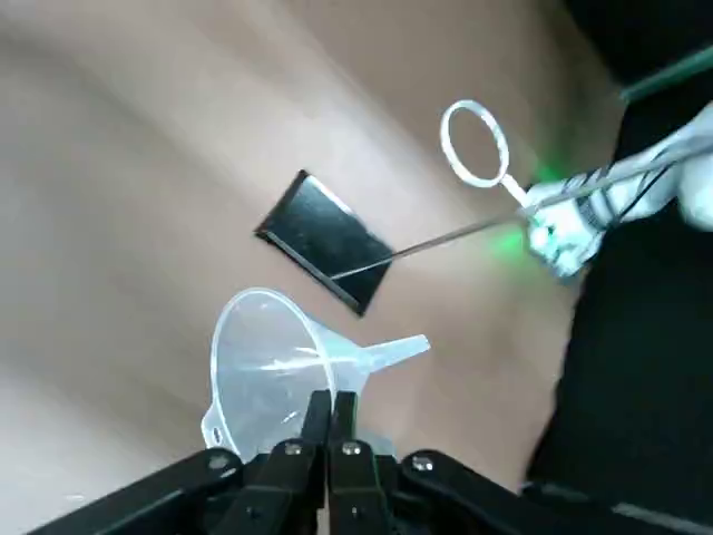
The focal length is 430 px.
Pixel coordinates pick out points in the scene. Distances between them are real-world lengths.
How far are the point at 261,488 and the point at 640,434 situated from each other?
2.771ft

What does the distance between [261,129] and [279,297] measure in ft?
1.578

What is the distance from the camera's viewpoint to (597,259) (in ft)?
3.324

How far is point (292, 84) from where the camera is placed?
678 millimetres

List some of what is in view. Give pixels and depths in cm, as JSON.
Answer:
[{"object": "funnel", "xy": [267, 358], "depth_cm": 24.0}]

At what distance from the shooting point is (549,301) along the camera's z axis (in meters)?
0.947

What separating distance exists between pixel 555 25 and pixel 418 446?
1141 mm

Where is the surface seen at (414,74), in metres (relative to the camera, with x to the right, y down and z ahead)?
(0.109, -0.385, 0.831)

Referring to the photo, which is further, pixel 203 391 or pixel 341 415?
pixel 203 391

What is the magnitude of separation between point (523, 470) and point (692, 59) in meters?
1.157

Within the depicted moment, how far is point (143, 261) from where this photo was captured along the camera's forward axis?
524 millimetres

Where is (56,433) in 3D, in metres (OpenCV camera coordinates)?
(-0.319, 0.169, 0.453)

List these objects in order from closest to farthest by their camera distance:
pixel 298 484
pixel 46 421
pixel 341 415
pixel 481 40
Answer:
pixel 298 484 → pixel 341 415 → pixel 46 421 → pixel 481 40

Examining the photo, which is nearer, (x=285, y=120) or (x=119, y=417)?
(x=119, y=417)

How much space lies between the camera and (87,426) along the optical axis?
1.534 ft

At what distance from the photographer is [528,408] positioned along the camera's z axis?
855 mm

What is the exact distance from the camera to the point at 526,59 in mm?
1052

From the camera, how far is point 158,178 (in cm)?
54.9
